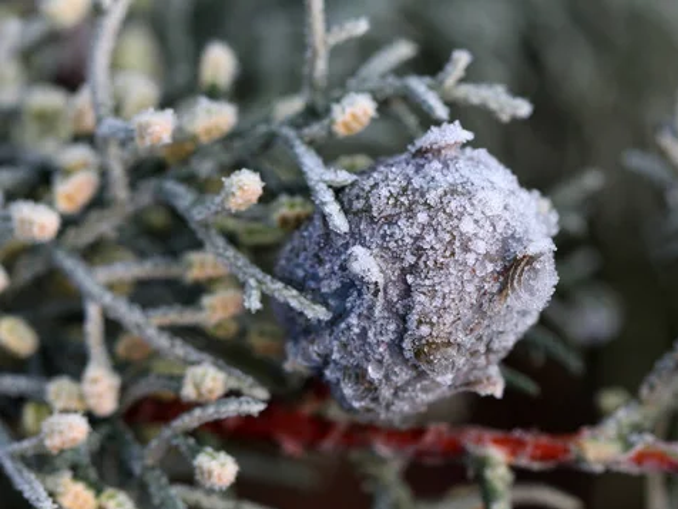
Find the real distance, not the image one, between the frost-covered twig located at (143, 324) and the frosted conifer cone located at (422, 277). Answer in meters. Answer in JSON.
Answer: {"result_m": 0.027}
What is the distance between the point at (251, 424) and the point at (232, 302), measured point to point (meters)? Answer in JSON.
Answer: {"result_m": 0.012}
distance from camera to the frost-covered twig located at (143, 324) (meters)? Answer in JSON.
Answer: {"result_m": 0.111}
Depth to the frosted conifer cone located at (422, 277), please. Answer in meters. Answer in JSON.
Answer: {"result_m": 0.097}
closer to camera: the point at (423, 225) or the point at (251, 424)? Answer in JSON.
Answer: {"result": "point at (423, 225)"}
Where along the depth axis is the point at (187, 133), counting from the camera (meters)? Answer in JSON.
Answer: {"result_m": 0.113}
How far does the point at (423, 225) sit from the point at (187, 133) (meters)? Answer in JSON.
Answer: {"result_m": 0.026}
